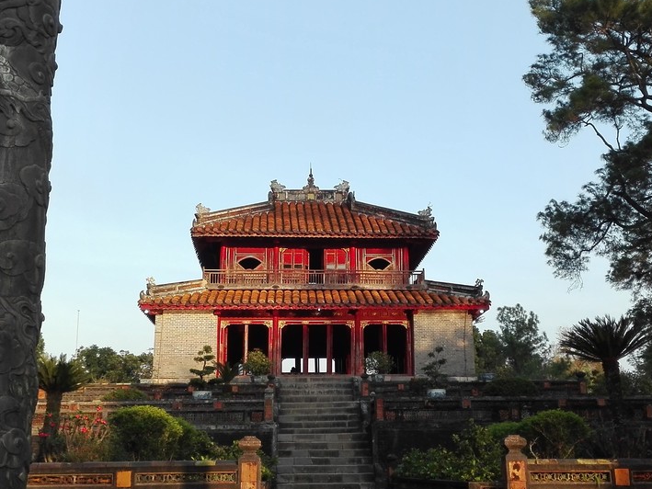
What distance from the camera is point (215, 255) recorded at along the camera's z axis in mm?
29425

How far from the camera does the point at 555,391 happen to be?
60.8ft

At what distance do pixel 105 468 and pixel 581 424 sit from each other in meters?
7.15

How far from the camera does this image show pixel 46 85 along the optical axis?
400cm

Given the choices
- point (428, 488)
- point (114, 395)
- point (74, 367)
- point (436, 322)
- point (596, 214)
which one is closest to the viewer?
point (428, 488)

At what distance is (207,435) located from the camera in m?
14.2

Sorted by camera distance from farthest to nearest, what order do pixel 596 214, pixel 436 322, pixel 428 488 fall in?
pixel 436 322
pixel 596 214
pixel 428 488

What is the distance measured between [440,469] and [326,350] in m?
15.8

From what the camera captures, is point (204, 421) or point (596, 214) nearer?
point (204, 421)

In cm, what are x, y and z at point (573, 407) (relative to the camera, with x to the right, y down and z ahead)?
(483, 319, 1528)

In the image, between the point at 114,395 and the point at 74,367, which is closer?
the point at 74,367

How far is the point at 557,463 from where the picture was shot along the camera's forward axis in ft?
27.0

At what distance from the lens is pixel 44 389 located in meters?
13.5

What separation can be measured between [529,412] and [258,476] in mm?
8689

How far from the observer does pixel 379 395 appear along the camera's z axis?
16784 mm

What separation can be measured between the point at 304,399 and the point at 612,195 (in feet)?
30.7

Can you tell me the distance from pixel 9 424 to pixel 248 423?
12.2 meters

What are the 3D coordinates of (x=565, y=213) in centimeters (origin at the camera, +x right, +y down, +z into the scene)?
(629, -81, 2057)

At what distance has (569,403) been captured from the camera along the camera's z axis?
15291 mm

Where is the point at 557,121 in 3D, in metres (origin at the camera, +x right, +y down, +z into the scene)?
(5.94, -3.14, 20.05)

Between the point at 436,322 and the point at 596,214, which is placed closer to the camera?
the point at 596,214

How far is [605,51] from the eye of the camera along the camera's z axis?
20.0 meters

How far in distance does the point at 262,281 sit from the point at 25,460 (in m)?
23.4
